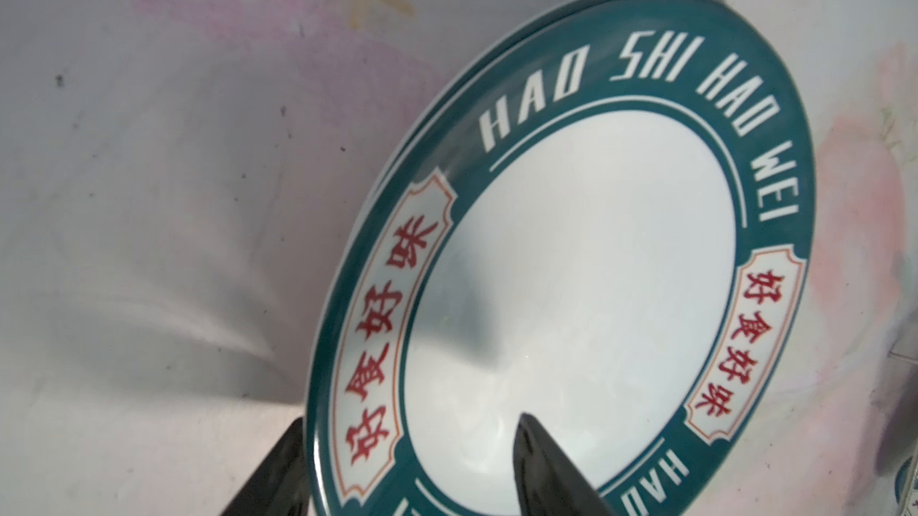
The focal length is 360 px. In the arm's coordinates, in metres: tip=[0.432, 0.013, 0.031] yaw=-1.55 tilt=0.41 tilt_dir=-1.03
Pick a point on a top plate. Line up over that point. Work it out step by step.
Top plate: pixel (571, 274)
Going straight down, the gripper lands at: (399, 414)
Offset right in the image: about 0.061 m
Offset up in the image: about 0.028 m
Image right, in the arm's axes = (cos(yaw), sin(yaw)) = (cos(-1.55), sin(-1.55)) = (0.021, -1.000)
Image up, in the arm's axes = (-sin(yaw), cos(yaw)) = (1.000, 0.021)
Move = offset right * image right + offset up * image up = 0.061 * (0.021, -1.000) + 0.028 * (1.000, 0.021) = (0.029, -0.060) m
Target = tip + move = (0.432, 0.013) + (0.029, -0.060) = (0.461, -0.047) m
Length of the move = sqrt(0.029^2 + (-0.060)^2) = 0.067 m
Lined up to begin with (within 0.02 m)? 0.067 >= 0.02, so no
